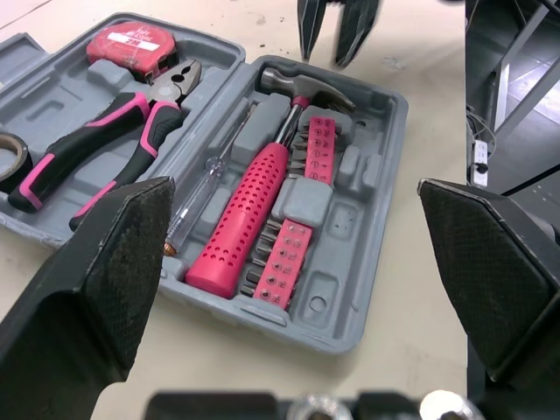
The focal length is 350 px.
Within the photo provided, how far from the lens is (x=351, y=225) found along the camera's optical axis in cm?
20.7

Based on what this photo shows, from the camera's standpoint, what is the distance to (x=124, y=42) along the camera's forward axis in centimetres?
24.6

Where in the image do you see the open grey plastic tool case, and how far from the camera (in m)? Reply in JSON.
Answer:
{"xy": [350, 279], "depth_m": 0.183}

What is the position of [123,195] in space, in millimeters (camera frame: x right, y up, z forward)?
(-33, 3, 72)

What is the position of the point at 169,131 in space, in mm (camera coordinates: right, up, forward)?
(-68, 47, 209)

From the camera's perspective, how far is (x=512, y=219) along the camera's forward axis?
0.07 m

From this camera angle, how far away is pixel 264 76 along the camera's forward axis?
0.808 ft

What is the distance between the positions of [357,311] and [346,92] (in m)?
0.16

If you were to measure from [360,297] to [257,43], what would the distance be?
0.846 feet

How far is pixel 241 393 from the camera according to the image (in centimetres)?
5.2

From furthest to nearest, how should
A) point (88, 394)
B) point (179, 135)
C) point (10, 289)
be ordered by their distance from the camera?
point (179, 135) → point (10, 289) → point (88, 394)

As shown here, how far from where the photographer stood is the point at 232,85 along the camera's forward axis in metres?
0.23

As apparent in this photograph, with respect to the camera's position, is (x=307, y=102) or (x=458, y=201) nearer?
(x=458, y=201)

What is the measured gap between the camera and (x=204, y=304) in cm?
15.0

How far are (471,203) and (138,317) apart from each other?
0.07m

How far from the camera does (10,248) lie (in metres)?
0.18

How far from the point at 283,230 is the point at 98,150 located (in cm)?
12.5

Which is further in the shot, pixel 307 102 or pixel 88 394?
pixel 307 102
